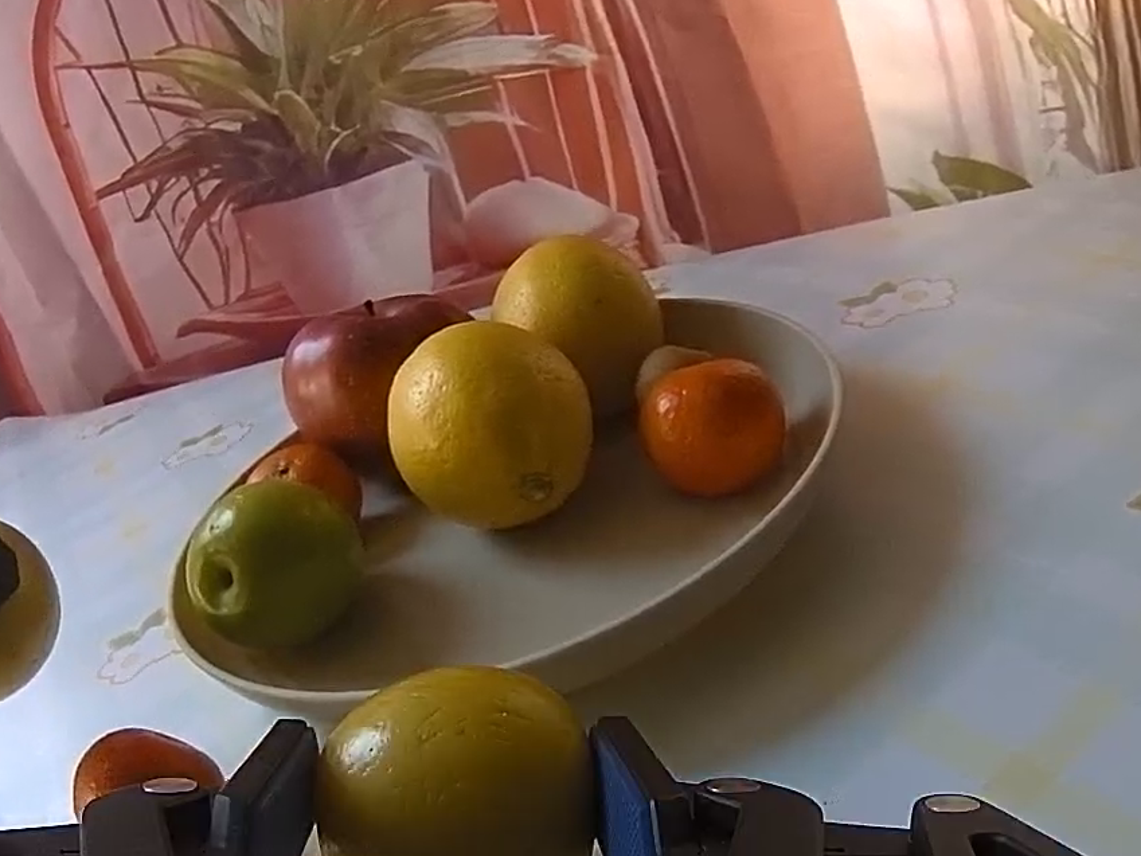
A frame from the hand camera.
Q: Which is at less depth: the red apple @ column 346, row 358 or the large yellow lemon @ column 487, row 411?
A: The large yellow lemon.
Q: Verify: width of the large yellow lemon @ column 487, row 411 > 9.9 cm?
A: Nope.
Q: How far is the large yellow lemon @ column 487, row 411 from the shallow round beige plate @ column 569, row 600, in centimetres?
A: 5.2 cm.
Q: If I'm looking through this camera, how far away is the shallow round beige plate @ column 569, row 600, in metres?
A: 0.253 m.
